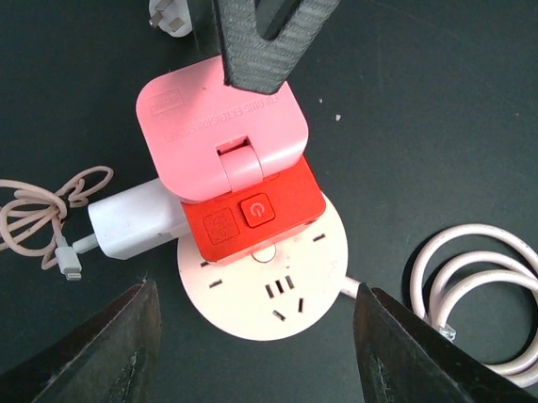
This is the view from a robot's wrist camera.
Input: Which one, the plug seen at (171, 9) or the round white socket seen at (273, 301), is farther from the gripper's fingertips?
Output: the plug
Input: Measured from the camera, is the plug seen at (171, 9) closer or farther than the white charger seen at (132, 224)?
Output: farther
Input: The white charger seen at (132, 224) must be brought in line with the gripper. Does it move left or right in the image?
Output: right
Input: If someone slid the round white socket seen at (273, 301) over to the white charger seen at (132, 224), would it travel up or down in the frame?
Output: up
